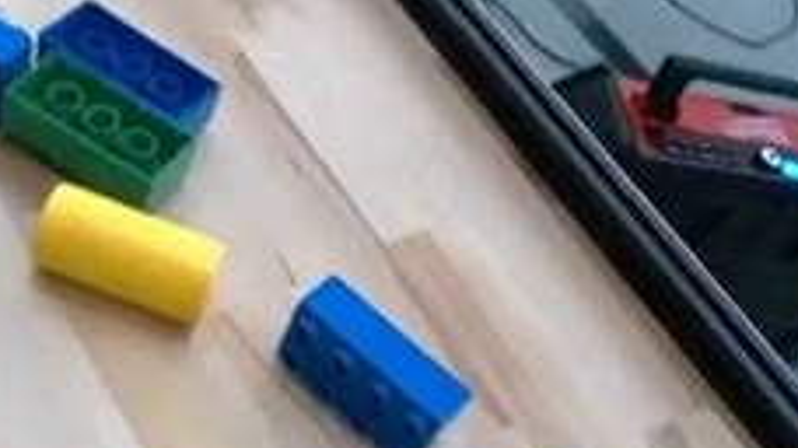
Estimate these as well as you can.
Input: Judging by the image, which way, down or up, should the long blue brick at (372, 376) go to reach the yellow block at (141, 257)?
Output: up
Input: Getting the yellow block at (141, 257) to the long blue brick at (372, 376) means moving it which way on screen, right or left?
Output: right
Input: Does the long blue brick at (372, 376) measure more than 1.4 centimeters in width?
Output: yes
